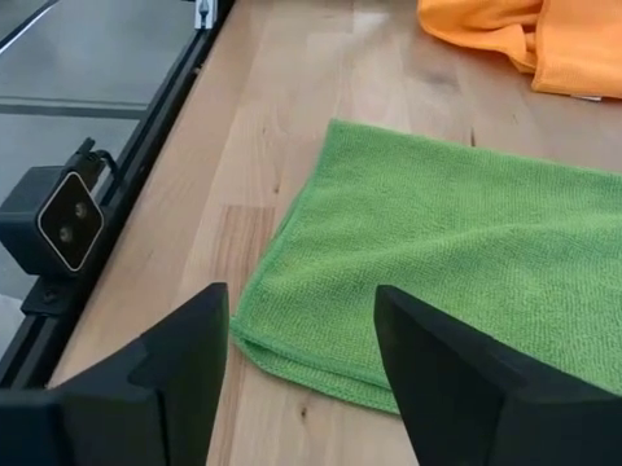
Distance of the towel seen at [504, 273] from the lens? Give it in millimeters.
237
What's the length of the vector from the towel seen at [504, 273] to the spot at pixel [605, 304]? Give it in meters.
0.048
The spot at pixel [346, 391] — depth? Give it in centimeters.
19.3
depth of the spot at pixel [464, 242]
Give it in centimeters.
24.9
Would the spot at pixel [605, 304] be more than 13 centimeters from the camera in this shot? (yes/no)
Yes.
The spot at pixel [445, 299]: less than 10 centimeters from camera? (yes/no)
No.
